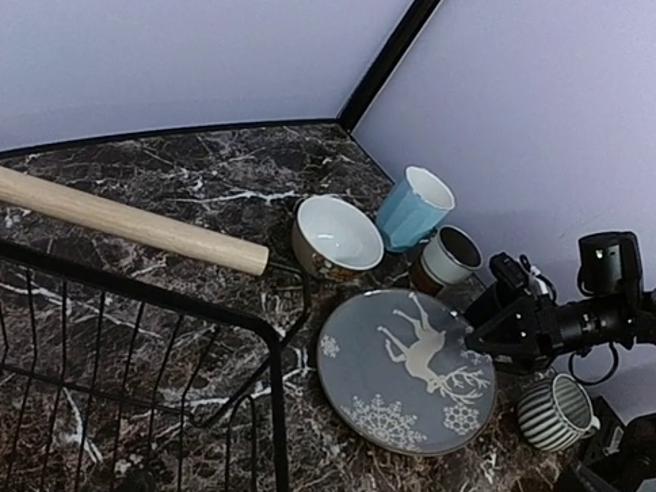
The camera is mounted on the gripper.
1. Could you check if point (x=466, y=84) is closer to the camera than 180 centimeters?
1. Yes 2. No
1.
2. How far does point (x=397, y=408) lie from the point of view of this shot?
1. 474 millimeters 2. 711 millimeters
1.
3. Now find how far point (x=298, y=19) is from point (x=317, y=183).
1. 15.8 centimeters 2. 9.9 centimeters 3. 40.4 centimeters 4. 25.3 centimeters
4.
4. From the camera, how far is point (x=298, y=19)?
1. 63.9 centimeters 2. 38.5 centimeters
1.
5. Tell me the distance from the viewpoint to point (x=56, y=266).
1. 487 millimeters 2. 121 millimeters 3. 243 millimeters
3.
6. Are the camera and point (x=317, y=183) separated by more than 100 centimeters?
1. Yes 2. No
2.
